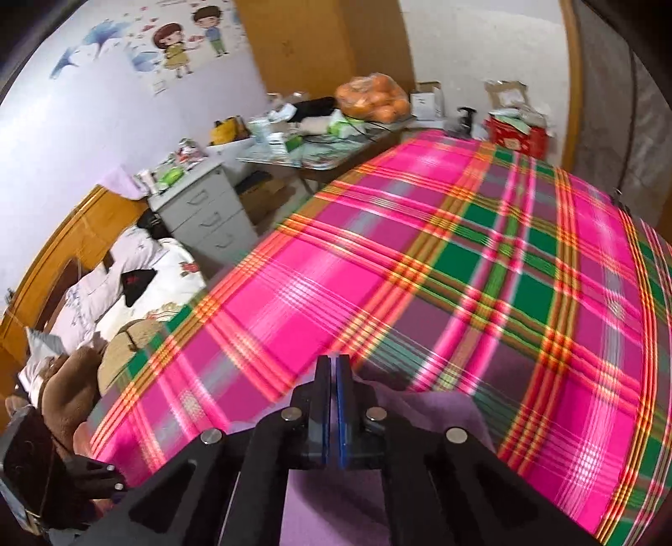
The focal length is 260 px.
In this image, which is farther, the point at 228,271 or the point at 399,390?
the point at 228,271

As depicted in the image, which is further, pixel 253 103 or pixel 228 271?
pixel 253 103

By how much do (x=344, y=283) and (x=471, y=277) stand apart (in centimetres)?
10.8

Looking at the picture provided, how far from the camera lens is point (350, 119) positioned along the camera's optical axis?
0.789 m

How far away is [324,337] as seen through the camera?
191 mm

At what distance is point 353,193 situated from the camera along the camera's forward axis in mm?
302

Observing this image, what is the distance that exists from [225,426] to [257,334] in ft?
0.267

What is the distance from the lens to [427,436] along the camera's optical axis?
65 mm

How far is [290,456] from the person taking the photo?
63mm

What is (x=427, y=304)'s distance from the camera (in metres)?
0.188

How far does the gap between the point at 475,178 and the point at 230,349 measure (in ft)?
1.139

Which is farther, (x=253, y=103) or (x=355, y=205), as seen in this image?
(x=253, y=103)

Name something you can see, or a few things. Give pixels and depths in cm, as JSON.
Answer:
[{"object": "bed", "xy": [180, 285], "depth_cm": 79.2}]

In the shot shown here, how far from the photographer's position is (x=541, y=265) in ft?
0.585

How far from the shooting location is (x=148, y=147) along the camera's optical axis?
3.324 ft

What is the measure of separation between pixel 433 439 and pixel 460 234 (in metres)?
0.210

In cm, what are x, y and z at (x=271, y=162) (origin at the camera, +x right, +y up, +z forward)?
(-21.7, 46.4, 80.7)

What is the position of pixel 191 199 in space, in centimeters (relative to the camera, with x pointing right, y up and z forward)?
(-67.3, 45.1, 103.1)
